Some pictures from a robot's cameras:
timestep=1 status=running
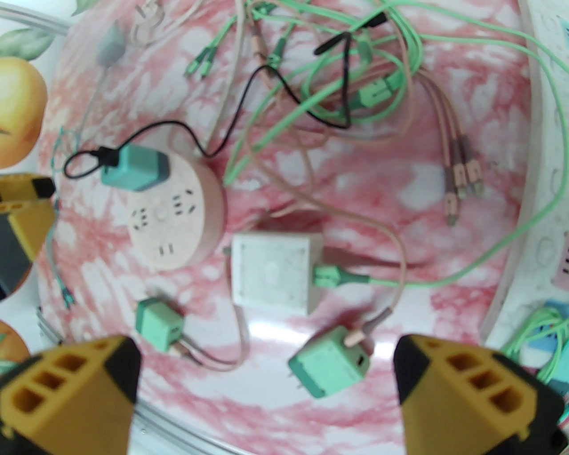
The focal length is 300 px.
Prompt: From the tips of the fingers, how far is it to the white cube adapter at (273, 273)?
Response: 4.0 inches

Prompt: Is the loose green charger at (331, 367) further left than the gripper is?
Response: No

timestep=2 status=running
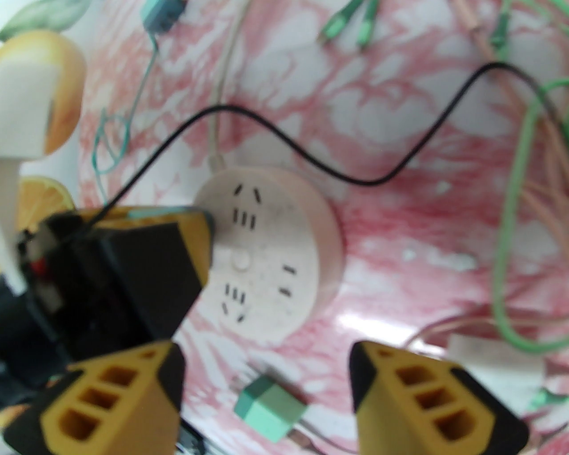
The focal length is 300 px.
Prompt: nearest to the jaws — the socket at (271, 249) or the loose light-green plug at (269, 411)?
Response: The socket

